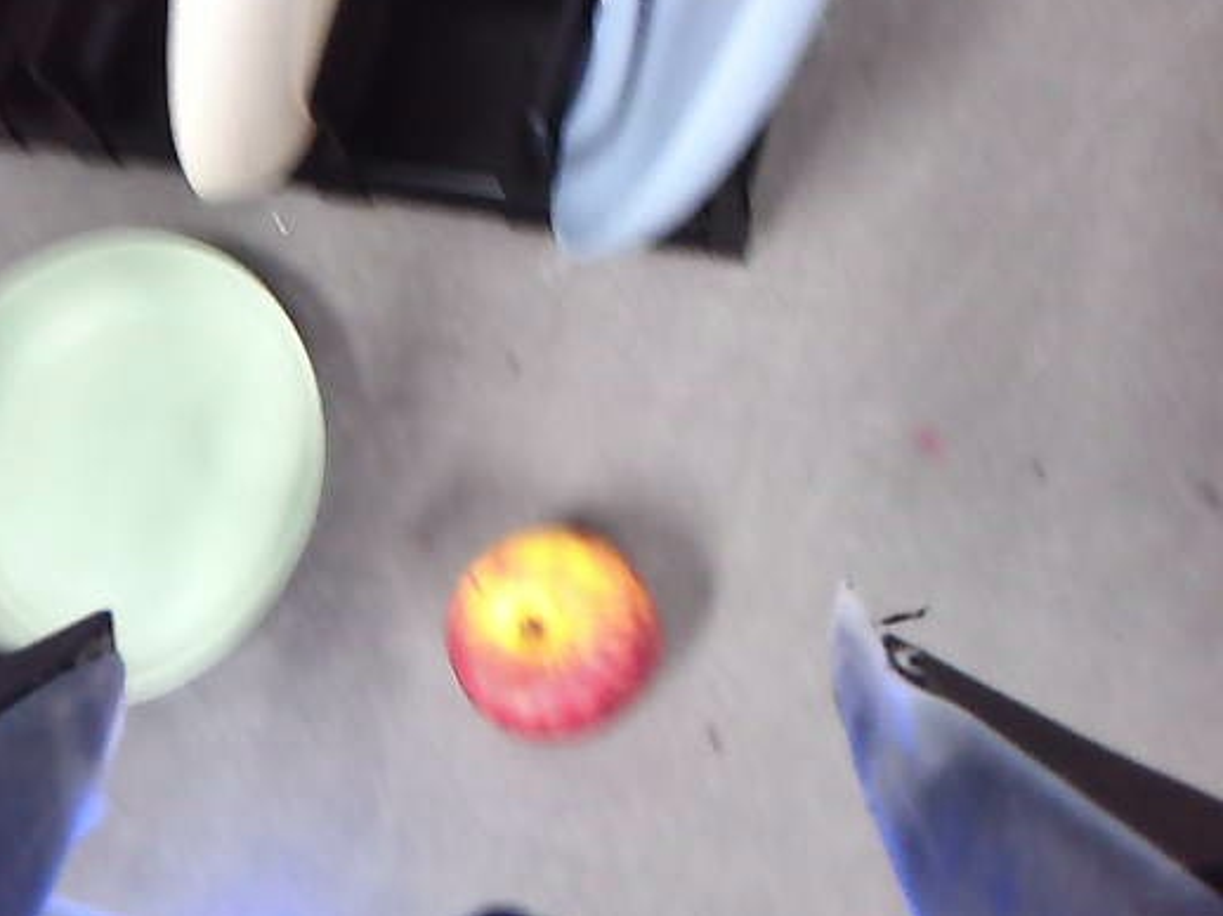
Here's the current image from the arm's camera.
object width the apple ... 7 cm
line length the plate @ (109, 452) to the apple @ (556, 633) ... 23 cm
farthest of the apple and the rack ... The rack
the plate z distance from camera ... 47 cm
